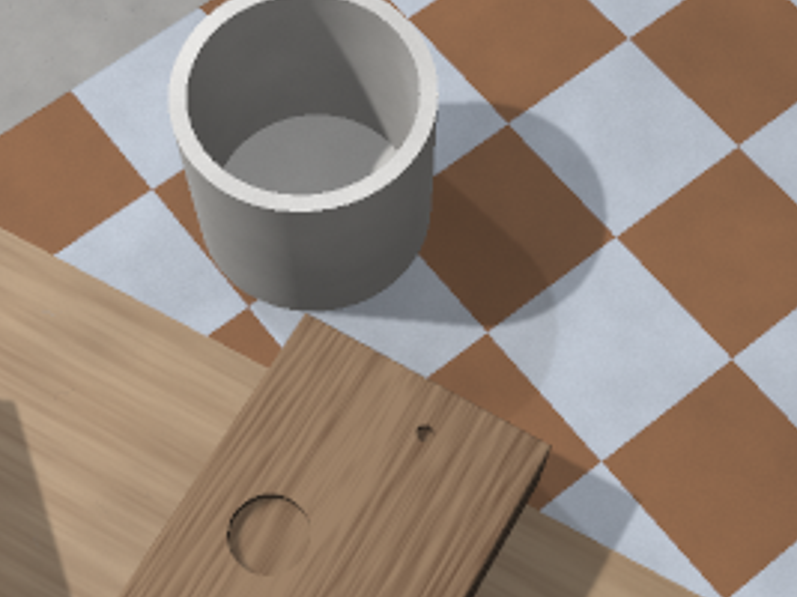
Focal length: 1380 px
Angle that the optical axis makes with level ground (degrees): 66
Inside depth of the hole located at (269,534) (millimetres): 4
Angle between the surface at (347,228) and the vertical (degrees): 0
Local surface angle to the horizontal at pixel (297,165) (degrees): 0
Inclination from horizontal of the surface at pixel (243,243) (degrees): 90
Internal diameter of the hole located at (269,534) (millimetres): 21
